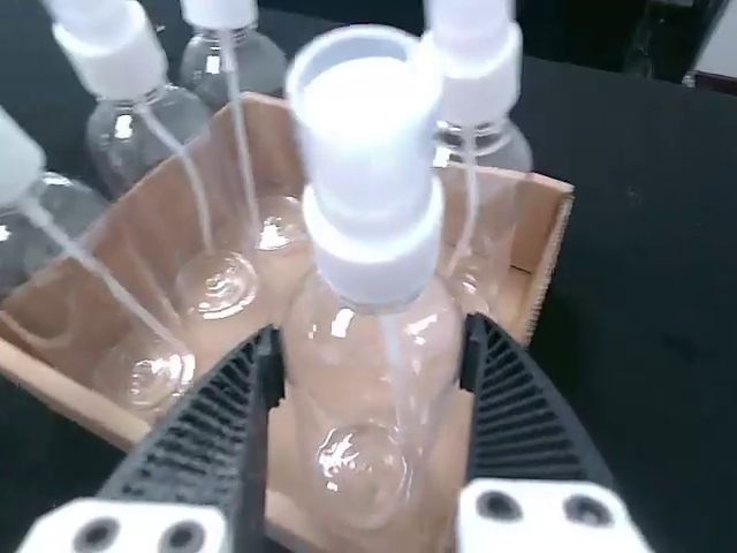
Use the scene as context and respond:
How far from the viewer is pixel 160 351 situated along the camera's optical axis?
9.19 inches

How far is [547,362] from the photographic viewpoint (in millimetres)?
231

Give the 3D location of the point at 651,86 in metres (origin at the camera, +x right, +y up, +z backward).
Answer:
(0.188, 0.130, -0.357)

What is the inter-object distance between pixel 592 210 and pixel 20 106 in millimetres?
393

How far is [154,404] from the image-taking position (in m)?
0.22

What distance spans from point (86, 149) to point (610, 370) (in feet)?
1.09

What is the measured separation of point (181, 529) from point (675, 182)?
31.5cm

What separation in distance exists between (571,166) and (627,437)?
0.17 meters

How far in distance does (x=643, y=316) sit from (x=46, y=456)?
10.52 inches

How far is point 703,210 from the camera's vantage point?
0.29 m

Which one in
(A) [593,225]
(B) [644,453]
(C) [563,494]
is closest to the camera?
(C) [563,494]

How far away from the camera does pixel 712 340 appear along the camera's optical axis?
23.6 cm

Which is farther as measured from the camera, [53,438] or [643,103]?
[643,103]

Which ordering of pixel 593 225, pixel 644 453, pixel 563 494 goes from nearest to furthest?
pixel 563 494, pixel 644 453, pixel 593 225

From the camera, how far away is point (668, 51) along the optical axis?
48.33 inches

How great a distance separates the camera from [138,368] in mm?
230

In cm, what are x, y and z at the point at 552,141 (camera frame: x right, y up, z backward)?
(10.9, 8.5, -32.5)

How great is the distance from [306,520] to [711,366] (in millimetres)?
187

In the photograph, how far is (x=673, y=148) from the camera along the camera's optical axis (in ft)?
1.05

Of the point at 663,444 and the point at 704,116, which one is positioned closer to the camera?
the point at 663,444

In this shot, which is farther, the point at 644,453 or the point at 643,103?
the point at 643,103

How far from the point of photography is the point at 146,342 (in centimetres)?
23.5

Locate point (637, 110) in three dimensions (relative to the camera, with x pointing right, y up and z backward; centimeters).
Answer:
(17.1, 11.0, -34.2)
